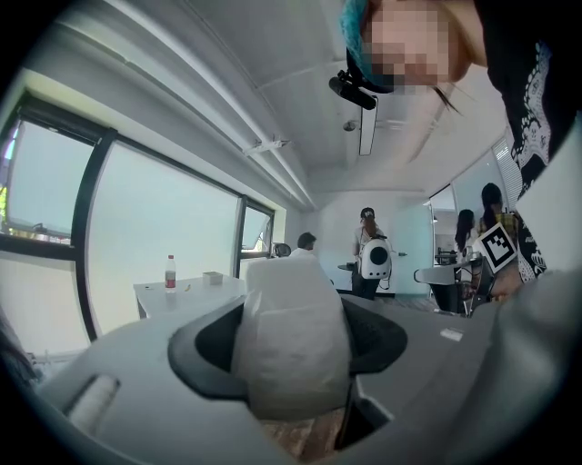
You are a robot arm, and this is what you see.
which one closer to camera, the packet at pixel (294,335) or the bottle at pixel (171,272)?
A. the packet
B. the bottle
A
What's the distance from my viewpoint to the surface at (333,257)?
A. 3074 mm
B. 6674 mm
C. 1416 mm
A
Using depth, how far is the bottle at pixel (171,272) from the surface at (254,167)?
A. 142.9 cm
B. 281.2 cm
A
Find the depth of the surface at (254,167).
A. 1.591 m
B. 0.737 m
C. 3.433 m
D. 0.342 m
A
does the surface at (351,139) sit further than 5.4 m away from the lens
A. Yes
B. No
B
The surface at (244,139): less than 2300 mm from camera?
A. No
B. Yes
B
